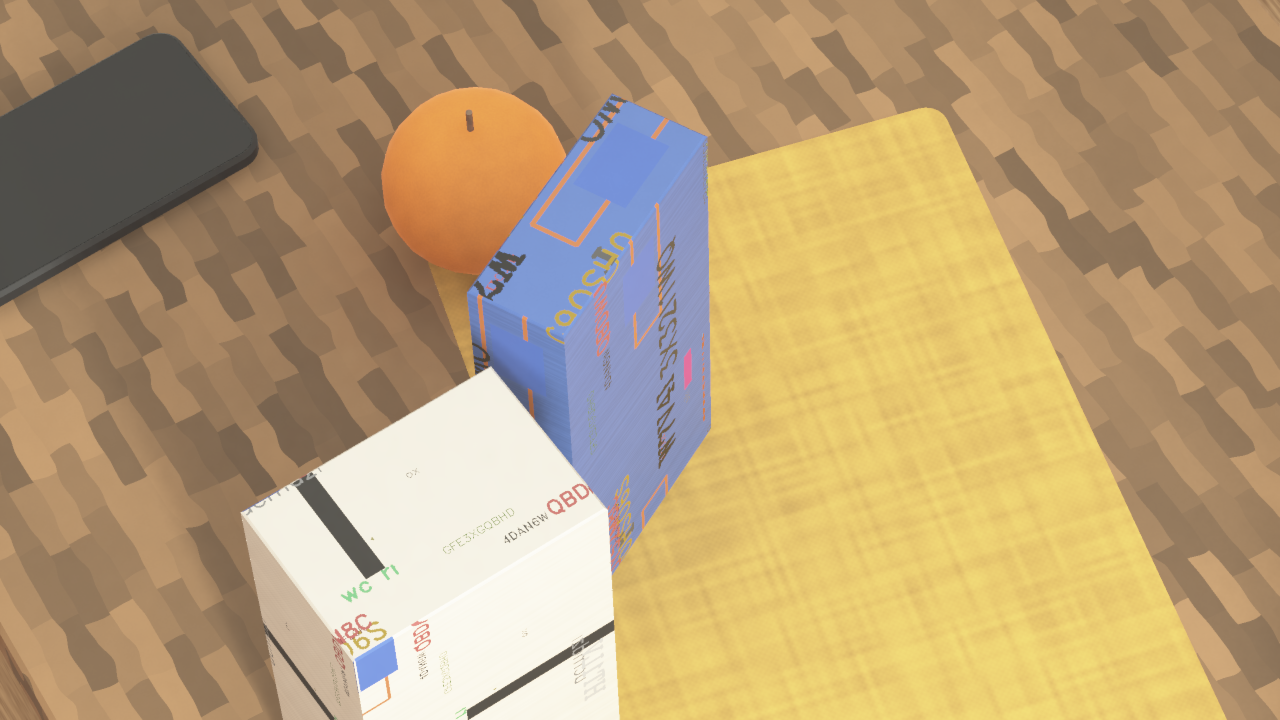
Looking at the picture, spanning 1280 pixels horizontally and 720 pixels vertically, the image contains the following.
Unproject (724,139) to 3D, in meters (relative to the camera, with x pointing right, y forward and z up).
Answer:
(0.032, 1.513, 0.084)

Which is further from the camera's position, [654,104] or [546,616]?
[654,104]

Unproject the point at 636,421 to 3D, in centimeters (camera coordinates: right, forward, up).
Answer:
(-0.1, 135.5, -2.1)

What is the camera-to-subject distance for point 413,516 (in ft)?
4.017

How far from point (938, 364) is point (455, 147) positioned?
7.63 inches

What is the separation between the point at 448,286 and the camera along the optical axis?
1478mm

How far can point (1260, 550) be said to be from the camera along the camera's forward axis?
4.618 ft

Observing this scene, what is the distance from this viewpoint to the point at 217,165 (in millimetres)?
1501

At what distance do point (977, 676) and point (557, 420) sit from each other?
0.192m

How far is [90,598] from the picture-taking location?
1407 mm

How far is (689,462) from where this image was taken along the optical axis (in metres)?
1.433

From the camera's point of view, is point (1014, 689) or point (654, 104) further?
point (654, 104)

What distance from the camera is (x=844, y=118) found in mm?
1517

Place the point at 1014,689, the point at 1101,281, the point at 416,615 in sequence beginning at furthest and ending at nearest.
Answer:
the point at 1101,281 > the point at 1014,689 > the point at 416,615

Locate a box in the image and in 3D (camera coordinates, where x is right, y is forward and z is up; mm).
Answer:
(610, 310), at (-10, 1279, 16)

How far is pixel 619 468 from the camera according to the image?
1360mm

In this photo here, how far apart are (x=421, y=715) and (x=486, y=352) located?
12.1 cm

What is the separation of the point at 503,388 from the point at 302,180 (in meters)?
0.281
